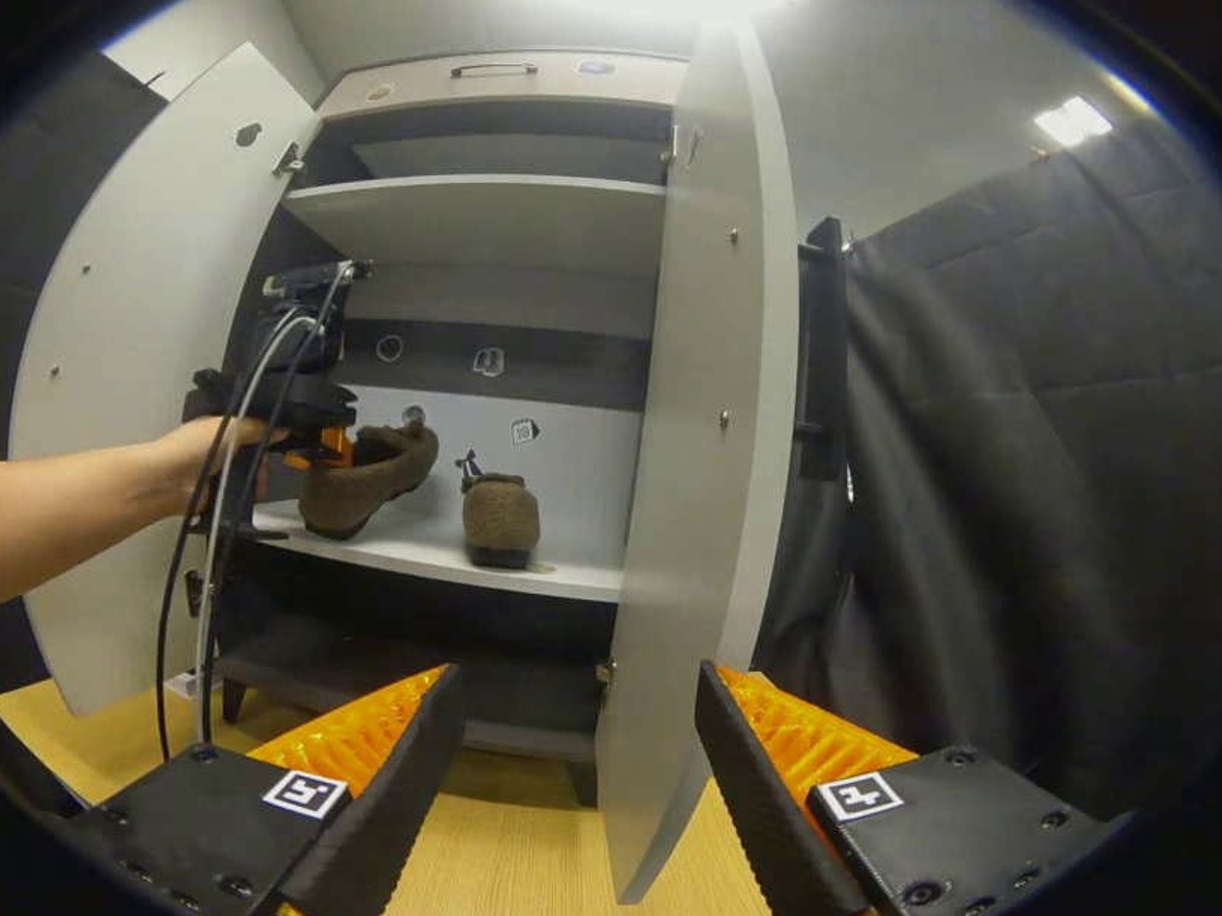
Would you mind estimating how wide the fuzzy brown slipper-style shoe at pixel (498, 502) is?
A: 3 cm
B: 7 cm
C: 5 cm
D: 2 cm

B

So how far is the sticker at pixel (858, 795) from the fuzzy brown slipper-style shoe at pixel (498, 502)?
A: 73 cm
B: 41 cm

B

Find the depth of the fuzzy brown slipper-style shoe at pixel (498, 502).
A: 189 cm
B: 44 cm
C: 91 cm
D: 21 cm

B

